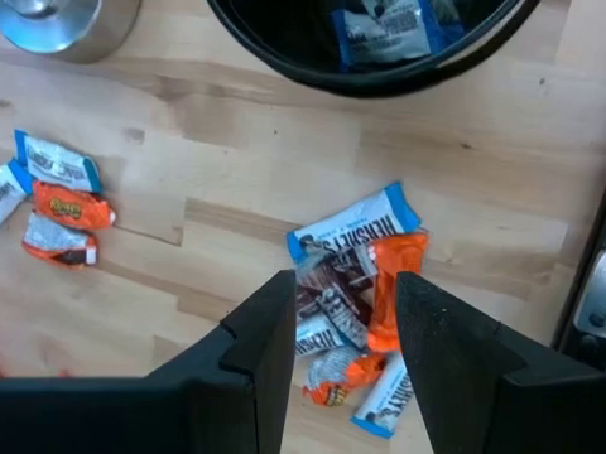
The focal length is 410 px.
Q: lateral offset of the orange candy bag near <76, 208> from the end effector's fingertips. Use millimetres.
left 214 millimetres
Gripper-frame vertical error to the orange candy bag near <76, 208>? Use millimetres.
down 52 millimetres
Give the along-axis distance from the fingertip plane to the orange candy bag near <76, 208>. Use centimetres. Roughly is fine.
approximately 23 centimetres
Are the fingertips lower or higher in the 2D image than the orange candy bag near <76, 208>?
lower
